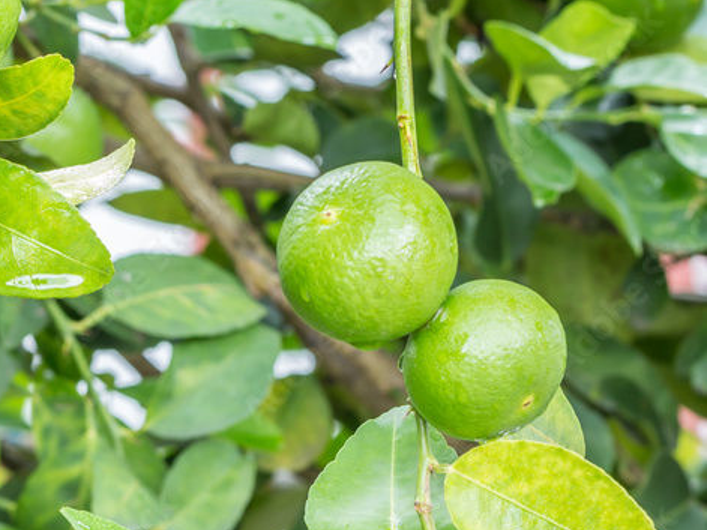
1. How broad is the green lime at pixel 367,252? Measure in cm.
4.4
2. Could you work out the distance between the green lime at pixel 367,252 and the citrus leaf at pixel 560,524? Measure in cm.
7.8
